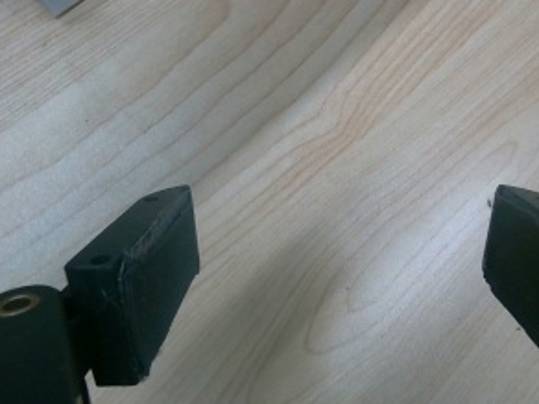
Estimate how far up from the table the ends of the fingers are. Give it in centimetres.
4.6

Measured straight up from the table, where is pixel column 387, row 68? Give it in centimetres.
0.0

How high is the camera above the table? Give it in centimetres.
14.9

